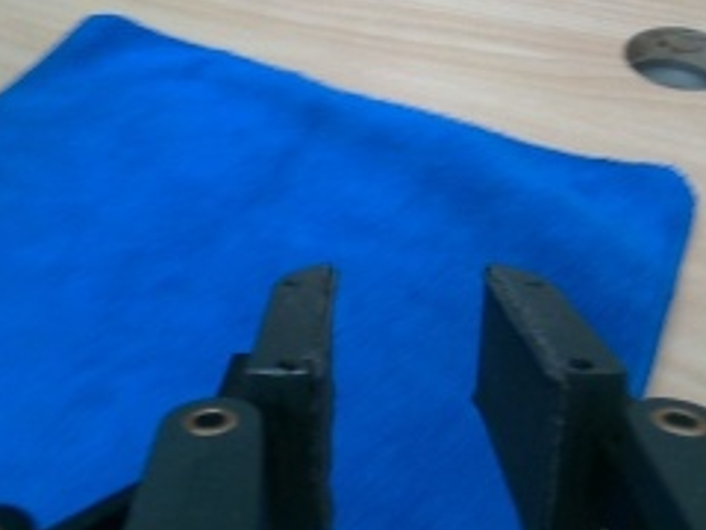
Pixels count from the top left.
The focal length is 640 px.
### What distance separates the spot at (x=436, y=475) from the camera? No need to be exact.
17 cm

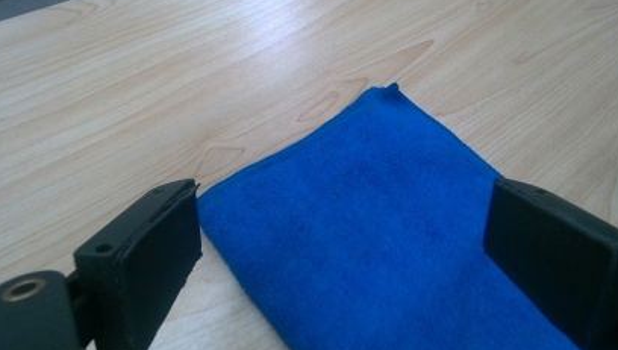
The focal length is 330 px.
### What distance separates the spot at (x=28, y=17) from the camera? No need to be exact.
23 cm

